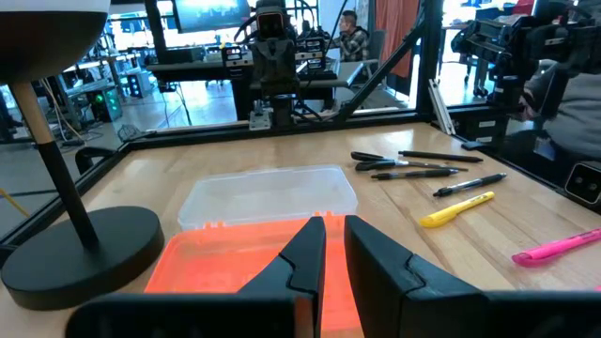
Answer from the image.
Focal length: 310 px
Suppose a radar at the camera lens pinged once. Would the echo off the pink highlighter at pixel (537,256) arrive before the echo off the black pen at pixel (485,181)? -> Yes
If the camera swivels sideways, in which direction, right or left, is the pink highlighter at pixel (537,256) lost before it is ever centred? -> Left
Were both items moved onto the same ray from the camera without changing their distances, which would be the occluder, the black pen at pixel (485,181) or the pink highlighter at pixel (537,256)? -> The pink highlighter
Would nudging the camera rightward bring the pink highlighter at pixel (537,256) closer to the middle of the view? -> Yes
